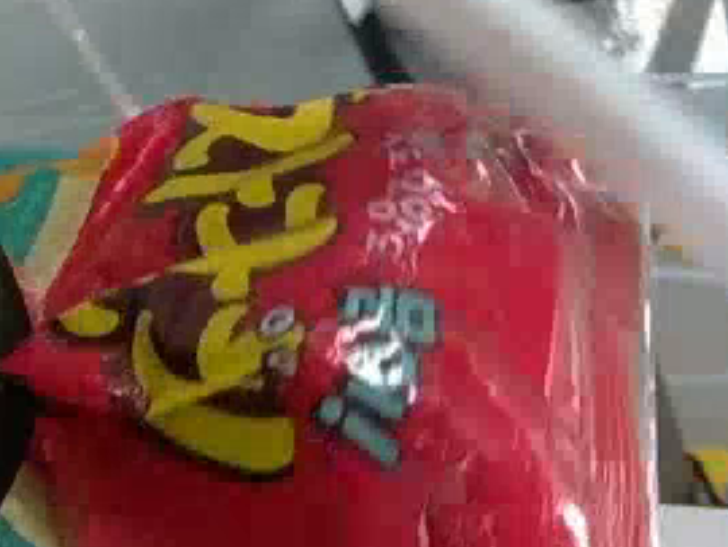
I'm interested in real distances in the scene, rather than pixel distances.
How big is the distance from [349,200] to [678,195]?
0.069 meters

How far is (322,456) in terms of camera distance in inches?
5.39

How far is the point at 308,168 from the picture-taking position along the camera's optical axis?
6.41 inches

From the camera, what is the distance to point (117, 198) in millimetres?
173

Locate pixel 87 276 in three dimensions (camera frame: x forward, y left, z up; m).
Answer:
(0.163, 0.042, -0.001)

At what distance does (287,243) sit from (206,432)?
2.9 centimetres

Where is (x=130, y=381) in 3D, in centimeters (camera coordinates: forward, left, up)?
(14.6, 3.2, -1.5)

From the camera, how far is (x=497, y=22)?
0.186 metres

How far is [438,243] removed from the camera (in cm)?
14.9

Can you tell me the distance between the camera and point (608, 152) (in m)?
0.192

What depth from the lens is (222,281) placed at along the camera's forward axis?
5.82 inches

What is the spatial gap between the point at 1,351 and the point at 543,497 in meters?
0.079

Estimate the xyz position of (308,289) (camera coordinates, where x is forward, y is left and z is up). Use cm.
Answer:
(14.3, 0.7, -0.2)

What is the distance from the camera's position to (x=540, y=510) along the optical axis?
0.133 m

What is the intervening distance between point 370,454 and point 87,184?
74mm

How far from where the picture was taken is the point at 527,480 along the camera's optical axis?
0.133 m
